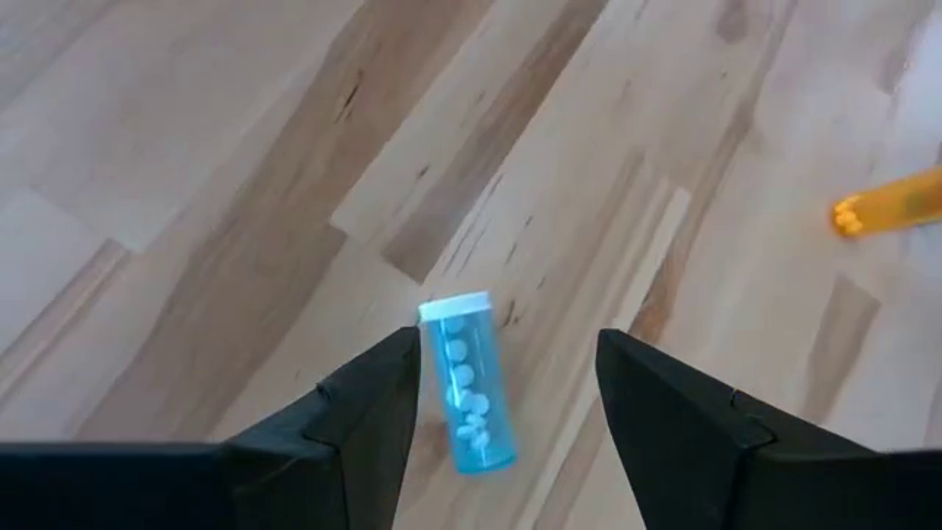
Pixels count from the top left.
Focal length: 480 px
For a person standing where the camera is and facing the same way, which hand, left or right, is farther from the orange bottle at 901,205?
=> left
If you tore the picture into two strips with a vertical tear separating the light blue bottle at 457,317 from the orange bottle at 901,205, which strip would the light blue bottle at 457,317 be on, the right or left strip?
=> left
